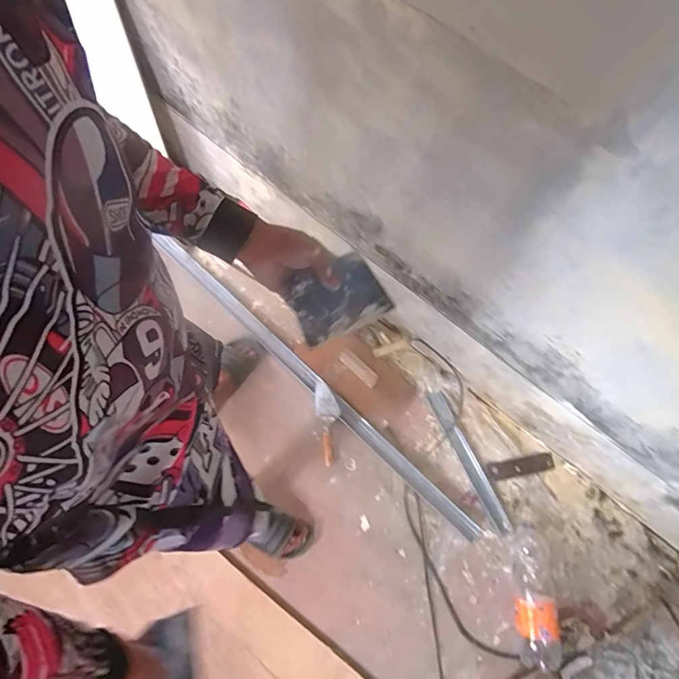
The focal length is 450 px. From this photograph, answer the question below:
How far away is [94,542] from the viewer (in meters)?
0.429

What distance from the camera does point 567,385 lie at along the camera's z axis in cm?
103.1

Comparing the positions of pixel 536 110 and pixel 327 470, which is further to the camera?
pixel 327 470

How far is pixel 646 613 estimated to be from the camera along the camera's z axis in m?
1.236

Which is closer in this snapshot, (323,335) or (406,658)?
(323,335)

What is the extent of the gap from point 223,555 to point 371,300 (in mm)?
980

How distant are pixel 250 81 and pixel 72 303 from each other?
87.3cm

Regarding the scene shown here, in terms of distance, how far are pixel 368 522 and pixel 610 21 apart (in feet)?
3.950

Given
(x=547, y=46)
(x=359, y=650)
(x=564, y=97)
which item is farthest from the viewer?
(x=359, y=650)

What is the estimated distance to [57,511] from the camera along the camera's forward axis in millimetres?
327

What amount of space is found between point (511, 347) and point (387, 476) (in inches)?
20.77

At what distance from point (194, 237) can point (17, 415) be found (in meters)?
0.349

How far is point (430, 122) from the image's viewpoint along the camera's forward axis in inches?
27.90

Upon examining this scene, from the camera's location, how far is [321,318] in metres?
0.584

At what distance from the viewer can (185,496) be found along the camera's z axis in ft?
1.891

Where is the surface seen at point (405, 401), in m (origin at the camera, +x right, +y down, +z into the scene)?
(0.205, 0.193, 1.386)

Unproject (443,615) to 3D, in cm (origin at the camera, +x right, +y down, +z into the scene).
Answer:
(28.2, 75.0, 122.1)

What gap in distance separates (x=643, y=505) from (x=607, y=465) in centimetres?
19.3

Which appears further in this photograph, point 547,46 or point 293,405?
point 293,405

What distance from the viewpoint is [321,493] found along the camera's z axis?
130.4cm

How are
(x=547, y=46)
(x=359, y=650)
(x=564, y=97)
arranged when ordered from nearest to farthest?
(x=547, y=46) < (x=564, y=97) < (x=359, y=650)

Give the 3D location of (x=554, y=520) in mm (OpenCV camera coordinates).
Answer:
(630, 529, 1314)

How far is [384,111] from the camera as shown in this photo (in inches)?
29.82
